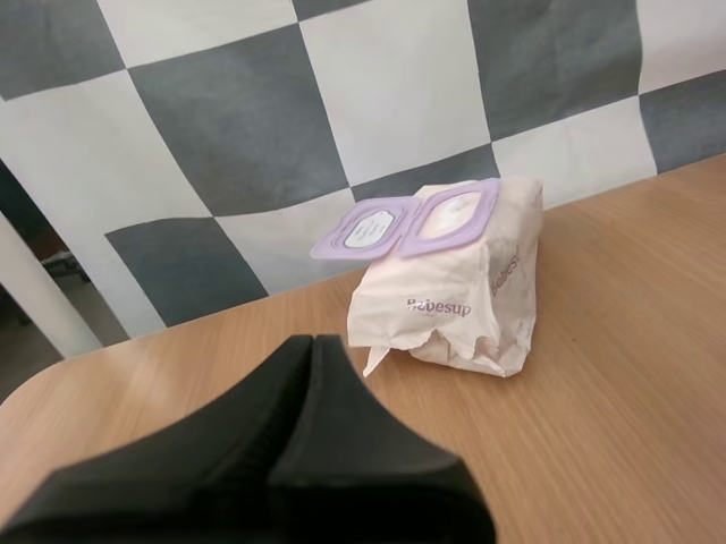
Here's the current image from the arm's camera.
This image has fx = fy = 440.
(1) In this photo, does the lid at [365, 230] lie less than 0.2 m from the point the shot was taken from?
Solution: no
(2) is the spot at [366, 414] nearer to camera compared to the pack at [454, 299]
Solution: yes
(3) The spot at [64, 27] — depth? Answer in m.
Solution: 0.358 m
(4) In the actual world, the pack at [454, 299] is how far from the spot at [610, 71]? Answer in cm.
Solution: 31.0 cm
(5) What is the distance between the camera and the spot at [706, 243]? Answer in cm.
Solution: 34.7 cm
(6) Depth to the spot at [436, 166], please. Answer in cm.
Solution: 44.5 cm
